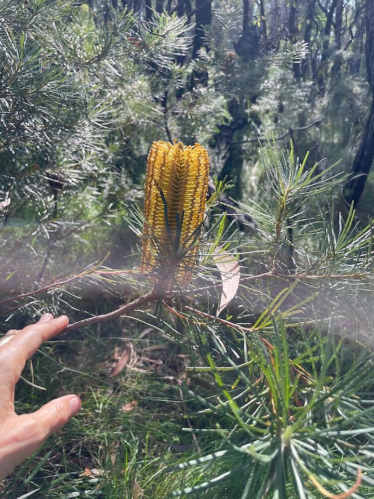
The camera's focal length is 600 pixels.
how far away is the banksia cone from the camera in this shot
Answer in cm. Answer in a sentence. In camera coordinates, the banksia cone has a depth of 66.9 cm.
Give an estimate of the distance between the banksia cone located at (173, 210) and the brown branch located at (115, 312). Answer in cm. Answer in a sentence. From the banksia cone located at (173, 210) to the brown branch located at (115, 312) it is 13.2 cm.
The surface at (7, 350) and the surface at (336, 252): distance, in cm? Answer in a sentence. The Euclidean distance from the surface at (7, 350) to the surface at (336, 252) measures 38.8 cm.
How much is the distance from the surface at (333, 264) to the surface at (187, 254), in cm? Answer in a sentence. The straight-line distance between the surface at (333, 264) and the surface at (187, 254) is 17.5 cm.
